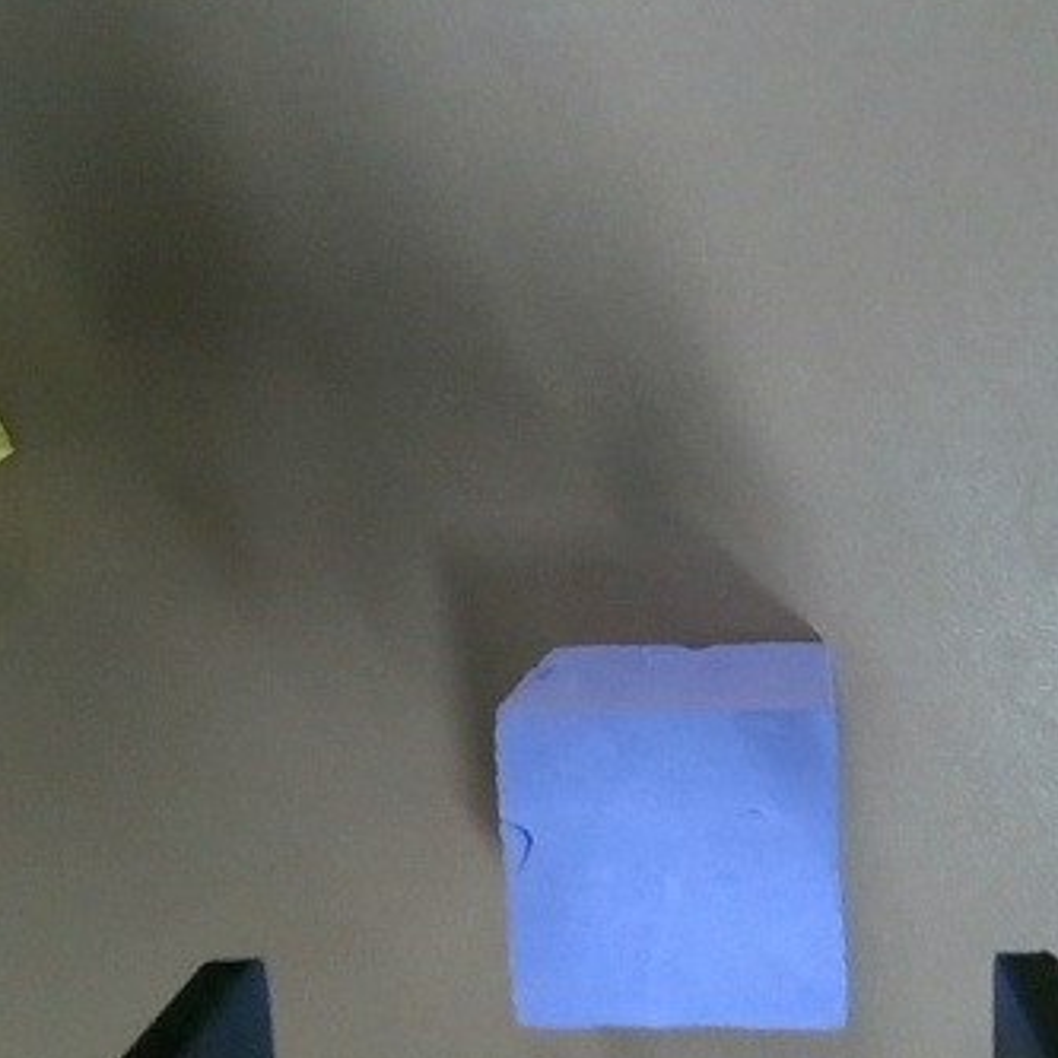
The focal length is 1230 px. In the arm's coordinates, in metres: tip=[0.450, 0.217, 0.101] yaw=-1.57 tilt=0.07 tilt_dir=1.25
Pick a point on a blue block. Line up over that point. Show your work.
Blue block: at (662, 773)
Where the gripper would land: (671, 836)
Error right in the picture ≈ -0.002 m
Error up in the picture ≈ 0.011 m
Picture right, in the arm's axes = (cos(yaw), sin(yaw)) = (cos(-1.57), sin(-1.57)) = (0.001, -1.000)
Picture up, in the arm's axes = (-sin(yaw), cos(yaw)) = (1.000, 0.001)
Move = error right · picture right + error up · picture up = -0.002 · (0.001, -1.000) + 0.011 · (1.000, 0.001) = (0.011, 0.002) m
Target = tip + move = (0.450, 0.217) + (0.011, 0.002) = (0.461, 0.219) m
Length of the move = √(0.011² + 0.002²) = 0.011 m
Lined up before the move (within 0.02 m)? 0.011 < 0.02, so yes
